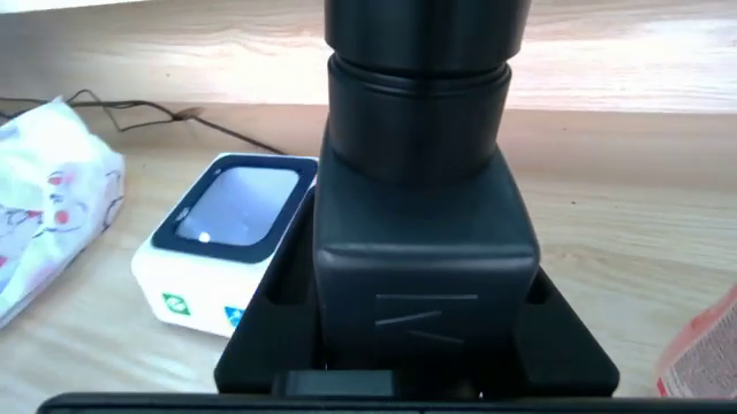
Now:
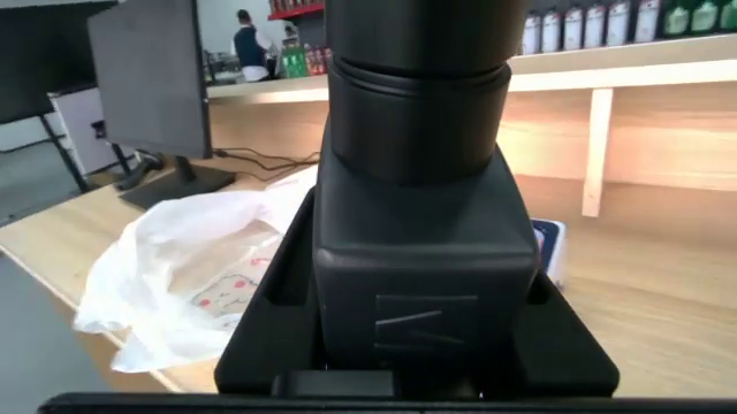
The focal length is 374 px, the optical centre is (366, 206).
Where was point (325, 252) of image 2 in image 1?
on the gripper
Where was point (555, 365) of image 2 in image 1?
on the gripper
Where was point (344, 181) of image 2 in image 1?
on the gripper
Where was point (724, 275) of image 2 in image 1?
hidden
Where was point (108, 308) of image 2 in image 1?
out of view
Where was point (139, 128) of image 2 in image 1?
out of view
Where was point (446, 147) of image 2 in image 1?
on the gripper
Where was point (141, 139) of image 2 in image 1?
out of view
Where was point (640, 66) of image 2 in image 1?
out of view
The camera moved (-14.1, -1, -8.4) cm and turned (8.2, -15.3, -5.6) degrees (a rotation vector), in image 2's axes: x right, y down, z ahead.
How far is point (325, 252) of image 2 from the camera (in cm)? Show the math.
Match in image 1: it moves with the camera, so can't triangulate
Estimated depth ≈ 6.0 cm
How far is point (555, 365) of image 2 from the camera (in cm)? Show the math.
Match in image 1: it moves with the camera, so can't triangulate
Estimated depth ≈ 6.8 cm
